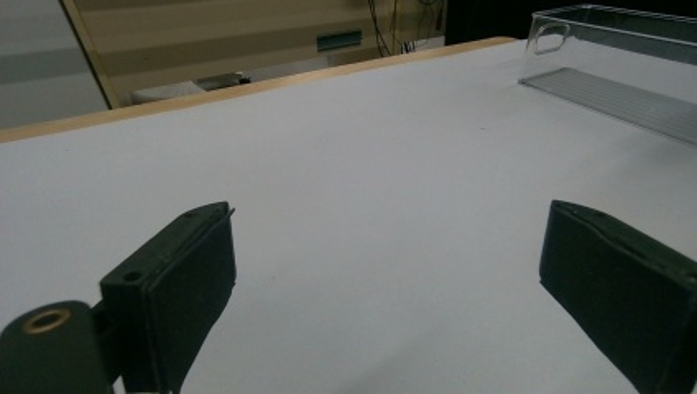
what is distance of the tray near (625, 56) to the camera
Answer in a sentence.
The depth is 311 millimetres.

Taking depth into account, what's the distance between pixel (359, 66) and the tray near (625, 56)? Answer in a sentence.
I get 321 millimetres.

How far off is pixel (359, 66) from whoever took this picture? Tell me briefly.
Around 526 millimetres.

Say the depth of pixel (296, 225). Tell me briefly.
Roughly 222 millimetres.

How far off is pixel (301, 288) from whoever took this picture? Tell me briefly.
About 183 millimetres.

